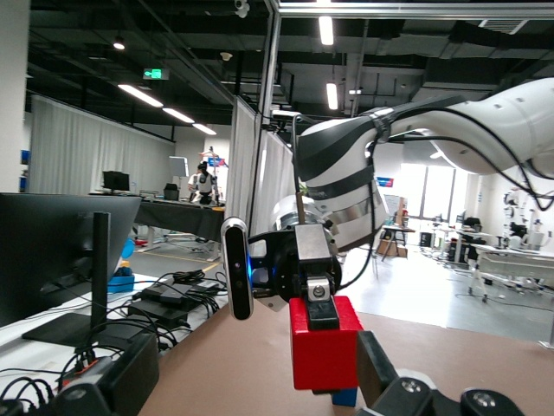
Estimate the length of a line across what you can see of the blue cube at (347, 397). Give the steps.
True size: about 5.5 cm
Endpoints: (331, 397), (357, 397)
Size in the image = 357 - 331 = 26 px
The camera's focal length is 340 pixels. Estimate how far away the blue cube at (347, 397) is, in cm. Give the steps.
Distance from the camera = focal length * true size / size in the image = 340 * 5.5 / 26 = 71.9 cm
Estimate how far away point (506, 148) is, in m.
0.48
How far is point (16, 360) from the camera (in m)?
0.76
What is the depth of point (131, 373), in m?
0.12
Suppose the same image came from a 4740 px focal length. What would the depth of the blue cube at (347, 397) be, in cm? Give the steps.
Distance from the camera = focal length * true size / size in the image = 4740 * 5.5 / 26 = 1002.7 cm
